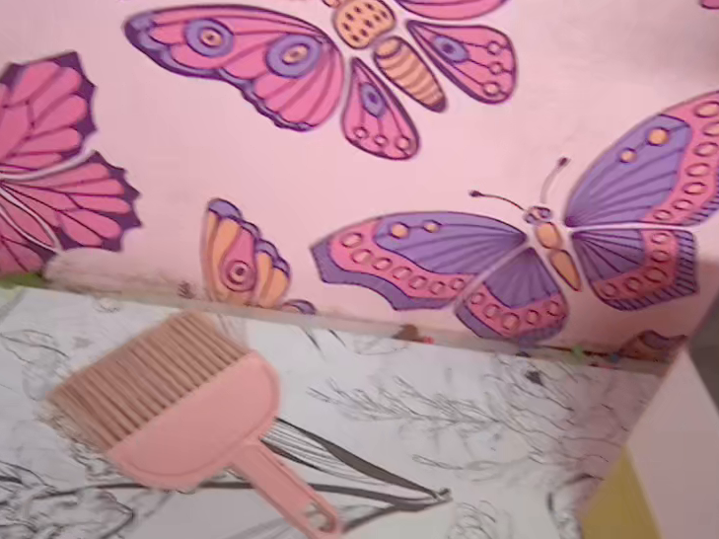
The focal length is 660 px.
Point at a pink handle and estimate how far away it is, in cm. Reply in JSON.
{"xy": [258, 465], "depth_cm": 40.9}
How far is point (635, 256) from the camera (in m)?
0.52
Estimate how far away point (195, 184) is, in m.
0.48
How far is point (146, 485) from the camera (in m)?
0.39
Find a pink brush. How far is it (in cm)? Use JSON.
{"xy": [179, 399], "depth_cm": 43.0}
